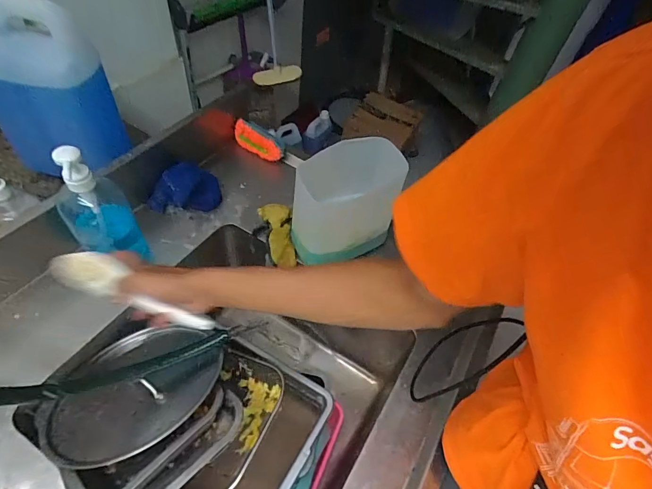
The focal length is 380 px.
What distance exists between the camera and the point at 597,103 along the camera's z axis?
17.9 centimetres

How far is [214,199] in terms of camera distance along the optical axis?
2.685 feet

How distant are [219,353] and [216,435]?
0.12 m

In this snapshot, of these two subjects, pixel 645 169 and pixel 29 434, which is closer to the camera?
pixel 645 169

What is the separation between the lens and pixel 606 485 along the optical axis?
0.26m

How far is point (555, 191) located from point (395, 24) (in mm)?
1892

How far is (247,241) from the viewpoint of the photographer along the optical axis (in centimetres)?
77.9

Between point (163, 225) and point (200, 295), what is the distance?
0.34 meters

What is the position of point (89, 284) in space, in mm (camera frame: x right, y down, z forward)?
(-294, 50, 493)

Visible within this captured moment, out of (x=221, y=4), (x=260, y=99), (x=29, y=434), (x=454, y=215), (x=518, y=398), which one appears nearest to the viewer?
(x=454, y=215)

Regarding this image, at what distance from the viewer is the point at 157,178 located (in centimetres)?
76.3

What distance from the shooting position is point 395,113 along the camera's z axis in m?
2.07

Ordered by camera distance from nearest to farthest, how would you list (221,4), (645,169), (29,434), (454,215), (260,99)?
(645,169), (454,215), (29,434), (221,4), (260,99)

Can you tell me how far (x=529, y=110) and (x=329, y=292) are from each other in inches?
11.03

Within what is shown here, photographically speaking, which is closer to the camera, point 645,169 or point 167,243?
point 645,169

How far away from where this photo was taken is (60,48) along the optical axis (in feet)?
1.94

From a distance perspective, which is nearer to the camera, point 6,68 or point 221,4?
point 6,68

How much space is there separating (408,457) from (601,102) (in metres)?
0.54

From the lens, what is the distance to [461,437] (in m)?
0.48

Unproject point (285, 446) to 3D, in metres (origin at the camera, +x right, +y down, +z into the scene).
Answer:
(-0.080, 0.411, 0.771)

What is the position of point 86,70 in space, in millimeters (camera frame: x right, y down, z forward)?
(-371, -271, 613)

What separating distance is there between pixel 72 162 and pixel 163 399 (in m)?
0.35

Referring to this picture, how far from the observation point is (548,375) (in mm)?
255
